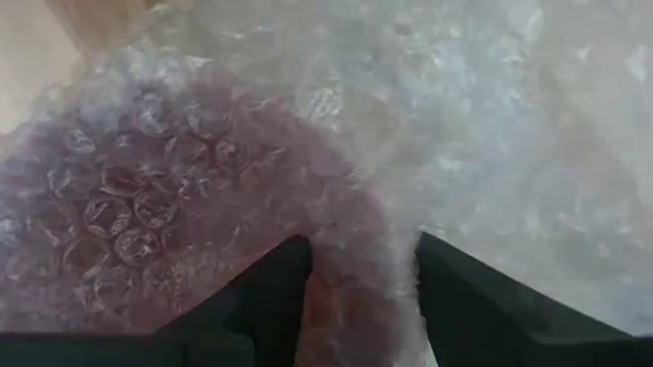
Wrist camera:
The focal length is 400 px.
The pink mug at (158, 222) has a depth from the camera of 12 cm.
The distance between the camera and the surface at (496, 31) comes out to 17 cm.
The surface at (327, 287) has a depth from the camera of 12 cm.
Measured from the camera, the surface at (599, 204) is 17 cm away.
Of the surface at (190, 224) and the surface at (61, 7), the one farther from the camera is the surface at (61, 7).
